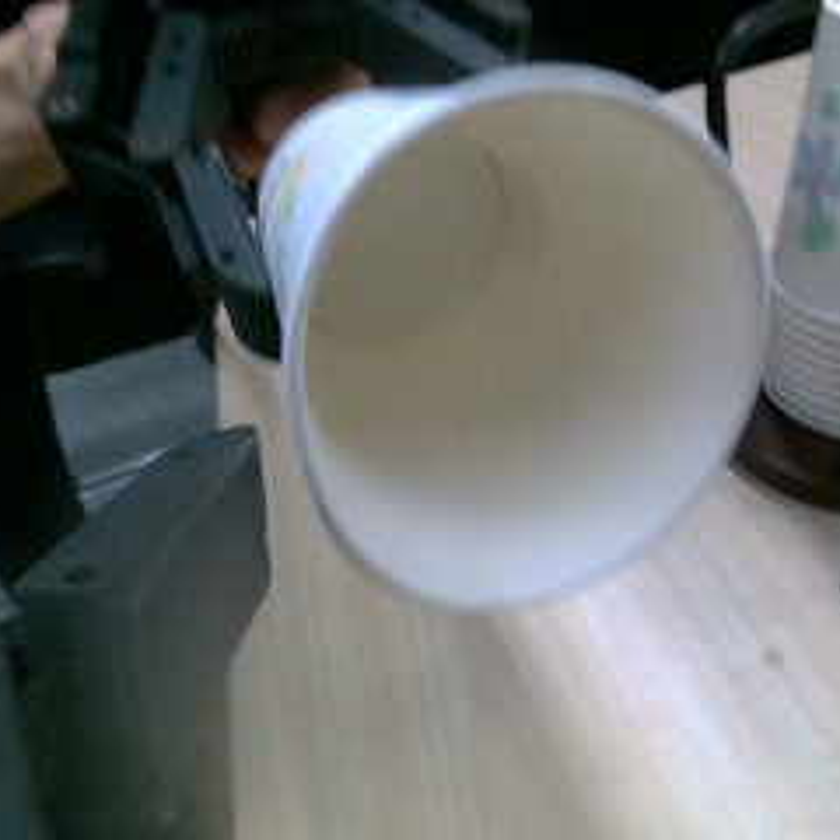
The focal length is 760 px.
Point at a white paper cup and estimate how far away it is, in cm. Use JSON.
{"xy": [512, 250], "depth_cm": 16.1}
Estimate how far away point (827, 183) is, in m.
0.205
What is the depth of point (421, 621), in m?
0.236
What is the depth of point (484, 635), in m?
0.228
